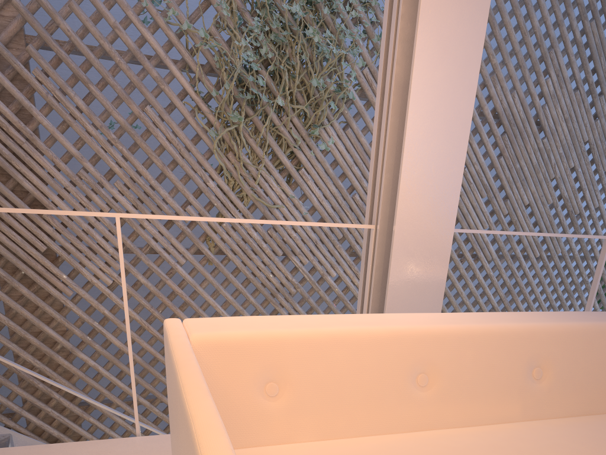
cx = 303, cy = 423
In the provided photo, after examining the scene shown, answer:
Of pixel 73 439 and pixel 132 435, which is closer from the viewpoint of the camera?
pixel 73 439

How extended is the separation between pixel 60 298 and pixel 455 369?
80.6 inches

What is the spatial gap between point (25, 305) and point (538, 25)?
121 inches

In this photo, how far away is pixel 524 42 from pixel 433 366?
3028mm

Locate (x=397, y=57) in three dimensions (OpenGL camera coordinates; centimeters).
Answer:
(19, 75, -100)

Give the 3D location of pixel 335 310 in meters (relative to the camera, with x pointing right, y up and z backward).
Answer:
(0.19, 0.65, -2.83)

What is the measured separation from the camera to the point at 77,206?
83.5 inches

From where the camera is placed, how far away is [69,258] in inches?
86.0

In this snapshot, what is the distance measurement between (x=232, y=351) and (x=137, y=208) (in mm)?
1966

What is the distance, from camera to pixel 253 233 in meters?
2.47

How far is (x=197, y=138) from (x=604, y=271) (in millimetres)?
3047

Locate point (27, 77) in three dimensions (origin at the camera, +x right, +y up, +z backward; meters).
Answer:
(-1.07, 1.35, -1.89)

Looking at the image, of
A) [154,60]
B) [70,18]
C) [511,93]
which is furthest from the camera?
[70,18]

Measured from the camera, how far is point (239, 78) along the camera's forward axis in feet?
7.42

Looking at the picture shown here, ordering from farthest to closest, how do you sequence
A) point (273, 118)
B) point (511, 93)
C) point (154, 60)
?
point (511, 93) → point (273, 118) → point (154, 60)

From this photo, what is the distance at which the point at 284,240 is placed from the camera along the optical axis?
8.41 ft

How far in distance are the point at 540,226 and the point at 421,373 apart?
3.07 metres

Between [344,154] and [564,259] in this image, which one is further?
[564,259]

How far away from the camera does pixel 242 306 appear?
2.66m

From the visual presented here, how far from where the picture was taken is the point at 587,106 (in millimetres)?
2999

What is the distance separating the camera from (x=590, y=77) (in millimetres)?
2930

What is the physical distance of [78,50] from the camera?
2.01 m

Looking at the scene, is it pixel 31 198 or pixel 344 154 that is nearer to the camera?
pixel 31 198
